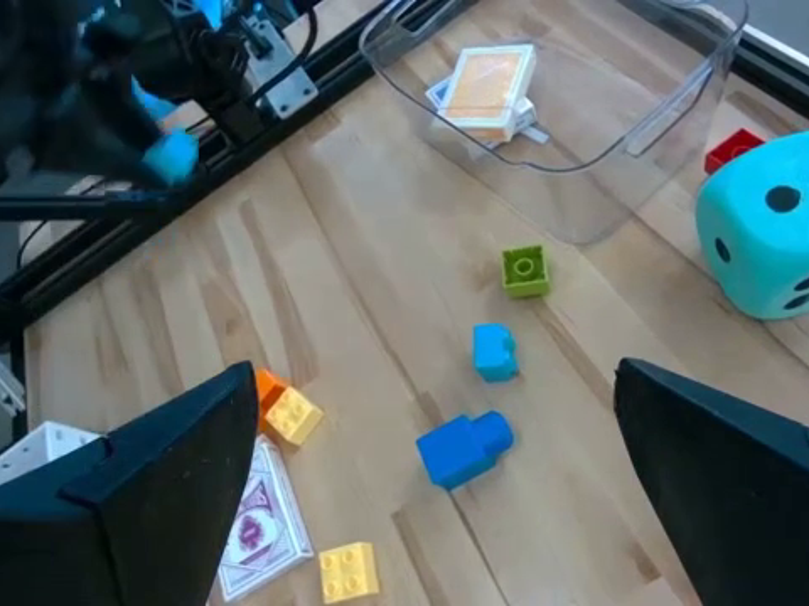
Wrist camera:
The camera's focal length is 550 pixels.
Euclidean distance to the teal die at (x=808, y=217) from fingertips (centimeters): 27.5
gripper tip distance to the small blue block at (x=462, y=446) (centimeters): 25.3
the yellow block at (x=346, y=563) fingertip range (centimeters): 29.6
